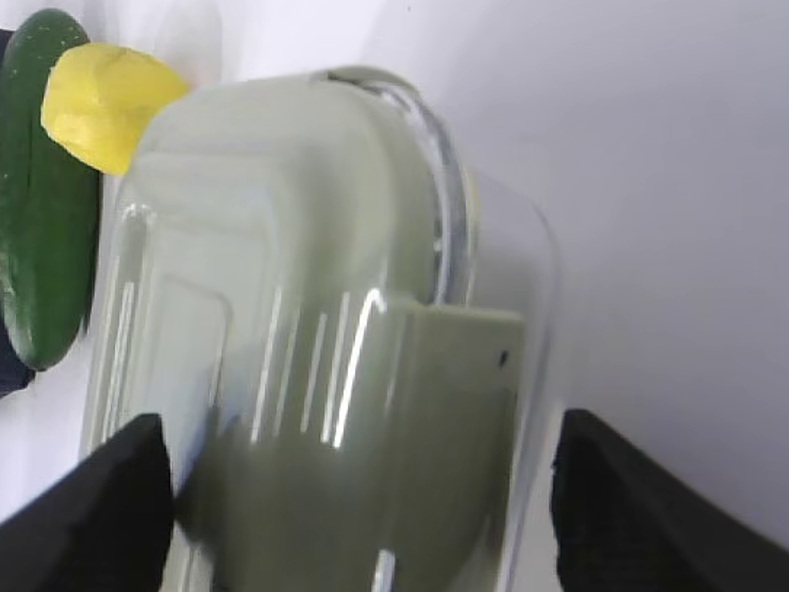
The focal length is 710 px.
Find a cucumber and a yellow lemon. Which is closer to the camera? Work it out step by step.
Cucumber: at (45, 191), depth ~ 33.7 cm
Yellow lemon: at (106, 89), depth ~ 26.1 cm
Compare the depths: 26.1 < 33.7
Answer: yellow lemon
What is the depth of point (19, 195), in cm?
33.5
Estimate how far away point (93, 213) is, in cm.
35.7
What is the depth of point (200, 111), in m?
0.140
